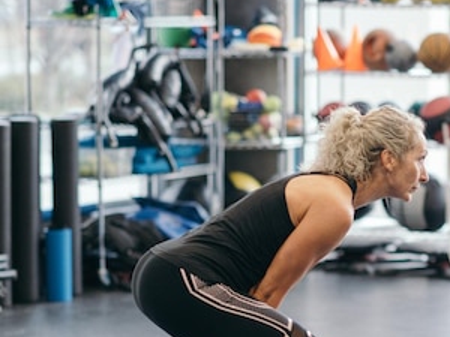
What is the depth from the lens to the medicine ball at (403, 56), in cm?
943.8
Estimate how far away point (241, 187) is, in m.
10.180
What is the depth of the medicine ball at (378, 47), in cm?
945.3
